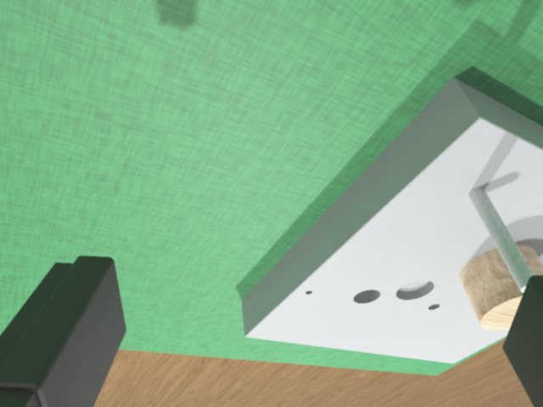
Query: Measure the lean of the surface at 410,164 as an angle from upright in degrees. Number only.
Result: 0
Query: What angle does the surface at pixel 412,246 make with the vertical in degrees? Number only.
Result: 90
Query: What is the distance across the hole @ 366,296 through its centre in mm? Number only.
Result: 18
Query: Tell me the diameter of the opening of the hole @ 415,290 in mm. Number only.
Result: 26
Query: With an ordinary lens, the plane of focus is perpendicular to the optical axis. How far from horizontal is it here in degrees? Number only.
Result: 50
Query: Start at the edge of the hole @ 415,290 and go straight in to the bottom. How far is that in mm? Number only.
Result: 6
